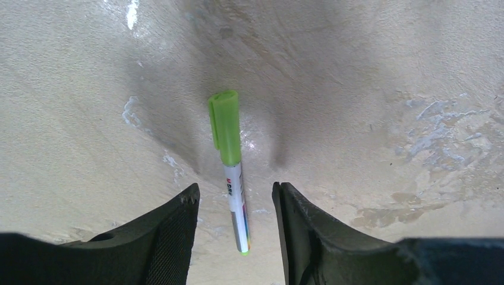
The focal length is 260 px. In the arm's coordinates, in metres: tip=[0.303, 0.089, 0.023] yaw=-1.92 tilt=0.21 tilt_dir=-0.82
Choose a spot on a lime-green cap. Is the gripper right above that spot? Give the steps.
Lime-green cap: pixel (229, 133)
Going straight down, the gripper lands at: (241, 181)
Offset right in the picture ≈ -0.005 m
Offset up in the picture ≈ 0.035 m
Picture right, in the arm's axes = (cos(yaw), sin(yaw)) = (cos(-1.92), sin(-1.92)) = (-0.342, -0.940)
Picture up, in the arm's axes = (-sin(yaw), cos(yaw)) = (0.940, -0.342)
Move = offset right · picture right + offset up · picture up = -0.005 · (-0.342, -0.940) + 0.035 · (0.940, -0.342) = (0.035, -0.007) m
Goal = tip + move = (0.303, 0.089) + (0.035, -0.007) = (0.338, 0.082) m
Distance to move = √(0.035² + (-0.007)²) = 0.036 m
Lined up (within 0.02 m)? 0.036 ≥ 0.02, so no
